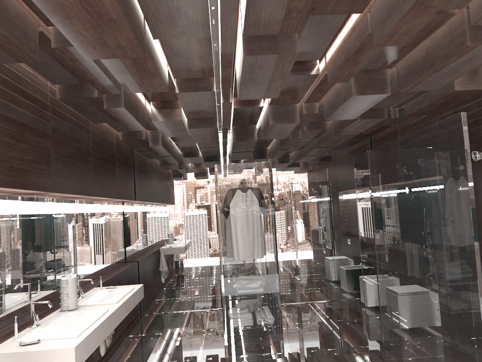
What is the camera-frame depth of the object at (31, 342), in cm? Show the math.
Opposite edges: (19, 344), (40, 341)
Real size across the line of sight ≈ 12.0 cm
Size in the image = √((40 − 19)² + (344 − 341)²) = 21 px
Focal length ≈ 420 px
Depth = focal length × real size ÷ size in the image = 420 × 12.0 ÷ 21 = 240.0 cm
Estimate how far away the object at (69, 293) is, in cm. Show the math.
Opposite edges: (68, 275), (69, 310)
Real size across the line of sight ≈ 27.3 cm
Size in the image = √((69 − 68)² + (310 − 275)²) = 35 px
Depth = focal length × real size ÷ size in the image = 420 × 27.3 ÷ 35 = 327.6 cm
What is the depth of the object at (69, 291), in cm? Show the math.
Opposite edges: (68, 275), (69, 310)
Real size across the line of sight ≈ 27.3 cm
Size in the image = √((69 − 68)² + (310 − 275)²) = 35 px
Depth = focal length × real size ÷ size in the image = 420 × 27.3 ÷ 35 = 327.6 cm
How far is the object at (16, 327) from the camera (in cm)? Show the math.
Opposite edges: (16, 315), (16, 339)
Real size across the line of sight ≈ 14.1 cm
Size in the image = 339 − 315 = 24 px
Depth = focal length × real size ÷ size in the image = 420 × 14.1 ÷ 24 = 246.8 cm
